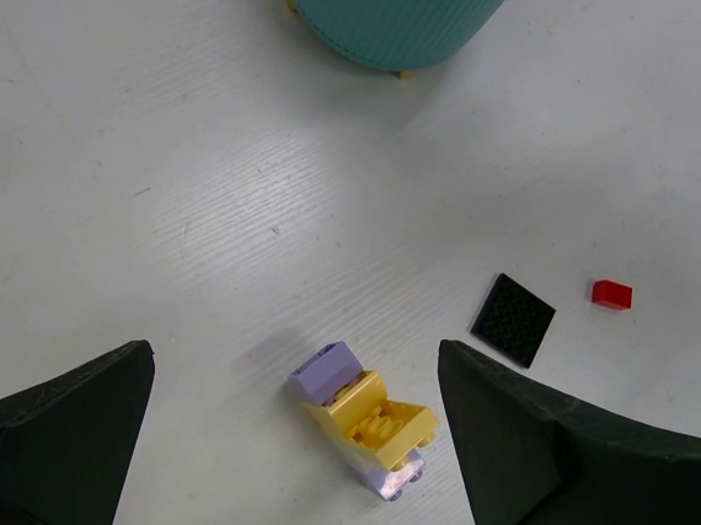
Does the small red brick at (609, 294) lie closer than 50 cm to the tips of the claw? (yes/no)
Yes
